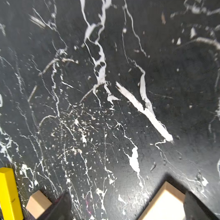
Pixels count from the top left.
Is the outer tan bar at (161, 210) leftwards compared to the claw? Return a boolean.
False

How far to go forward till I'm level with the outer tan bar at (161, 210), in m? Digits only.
0.027

